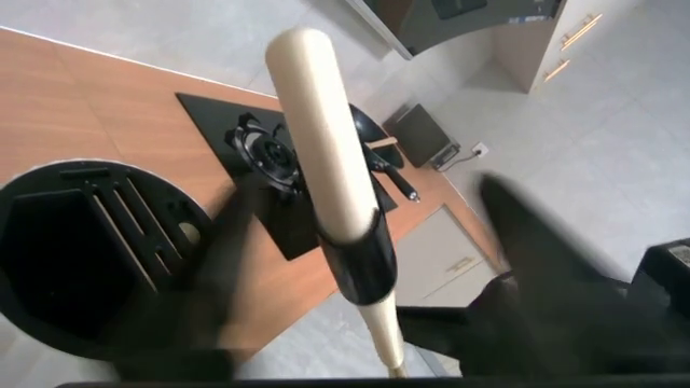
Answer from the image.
The distance from the camera to point (440, 87) is 166 cm.
Point (256, 296) appears at a camera distance of 51 cm.
The direct distance between point (146, 32) and point (535, 92) works out to 159 cm.
Point (678, 32) lies at roughly 140 cm from the camera.
Seen from the camera, point (603, 171) lies further off than point (146, 32) by about 85 cm.
Looking through the camera, point (535, 92) is about 162 cm away.
In camera coordinates, point (556, 122) has a depth of 159 cm.
The actual distance between point (603, 171) and point (556, 122) is close to 29 cm.
